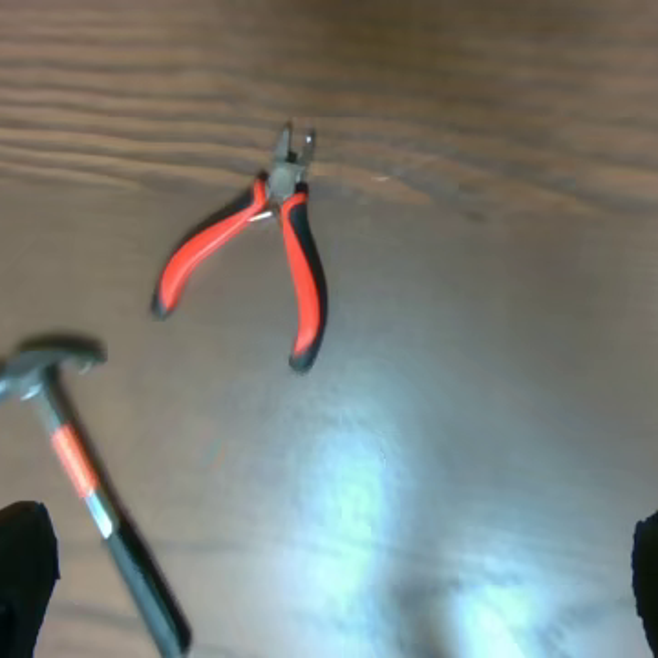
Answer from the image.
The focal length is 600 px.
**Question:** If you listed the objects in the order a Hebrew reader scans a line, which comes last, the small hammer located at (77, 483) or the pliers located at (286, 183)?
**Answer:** the small hammer

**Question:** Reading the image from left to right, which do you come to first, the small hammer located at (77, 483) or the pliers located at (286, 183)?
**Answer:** the small hammer

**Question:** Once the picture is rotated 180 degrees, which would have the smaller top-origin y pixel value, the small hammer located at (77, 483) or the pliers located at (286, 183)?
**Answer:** the small hammer

